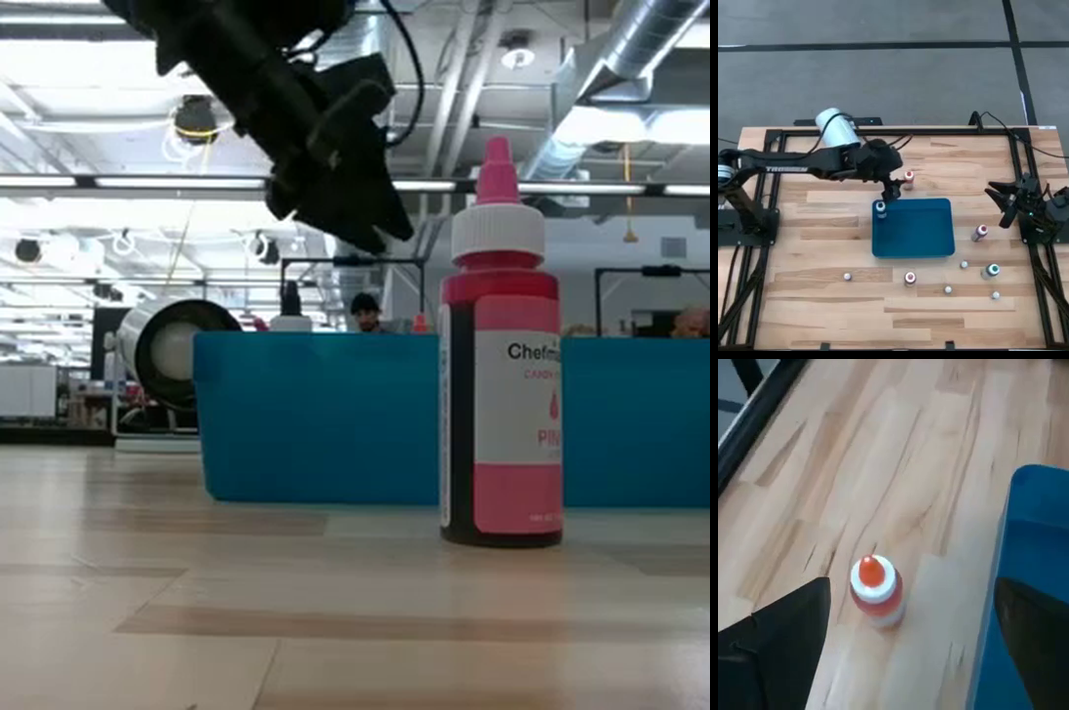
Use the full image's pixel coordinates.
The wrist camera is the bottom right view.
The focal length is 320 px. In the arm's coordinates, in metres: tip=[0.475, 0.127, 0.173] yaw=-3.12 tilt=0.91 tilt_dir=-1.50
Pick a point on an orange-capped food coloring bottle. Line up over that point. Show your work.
Orange-capped food coloring bottle: at (876, 590)
Where the gripper would land: (915, 673)
Gap right in the picture ≈ -0.021 m
Gap up in the picture ≈ 0.030 m
Picture right, in the arm's axes = (cos(yaw), sin(yaw)) = (cos(-3.12), sin(-3.12)) = (-1.000, -0.022)
Picture up, in the arm's axes = (-sin(yaw), cos(yaw)) = (0.022, -1.000)
Move = gap right × picture right + gap up × picture up = -0.021 × (-1.000, -0.022) + 0.030 × (0.022, -1.000) = (0.022, -0.030) m
Goal = tip + move = (0.475, 0.127) + (0.022, -0.030) = (0.497, 0.097) m
Distance to move = √(0.022² + (-0.030)²) = 0.037 m
Lined up already (within 0.02 m)? 0.037 ≥ 0.02, so no
